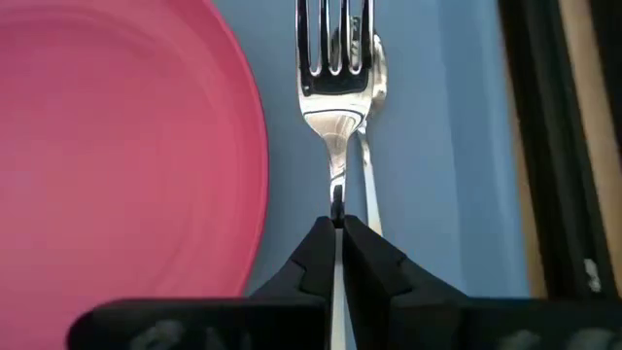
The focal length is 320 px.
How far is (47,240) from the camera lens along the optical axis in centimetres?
15.1

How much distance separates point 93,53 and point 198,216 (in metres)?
0.10

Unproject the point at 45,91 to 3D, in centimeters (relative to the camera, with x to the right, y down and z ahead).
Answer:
(-13.7, -4.2, 16.1)

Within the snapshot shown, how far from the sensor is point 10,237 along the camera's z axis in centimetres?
15.2

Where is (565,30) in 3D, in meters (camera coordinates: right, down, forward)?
(0.146, -0.082, 0.178)

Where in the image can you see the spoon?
(380,86)

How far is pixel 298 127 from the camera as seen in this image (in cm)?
17.2

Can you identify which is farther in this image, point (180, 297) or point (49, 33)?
point (49, 33)

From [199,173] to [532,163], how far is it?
0.17 meters

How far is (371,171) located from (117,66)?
0.14 m

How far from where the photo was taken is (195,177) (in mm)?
152

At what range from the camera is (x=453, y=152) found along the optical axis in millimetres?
170

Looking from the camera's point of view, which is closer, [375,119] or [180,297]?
[180,297]

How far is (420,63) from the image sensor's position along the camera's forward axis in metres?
0.18

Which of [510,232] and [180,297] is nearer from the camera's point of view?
[180,297]

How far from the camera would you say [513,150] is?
17.0cm

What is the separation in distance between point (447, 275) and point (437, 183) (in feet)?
0.16

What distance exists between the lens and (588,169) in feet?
0.55

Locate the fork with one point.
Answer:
(334, 87)
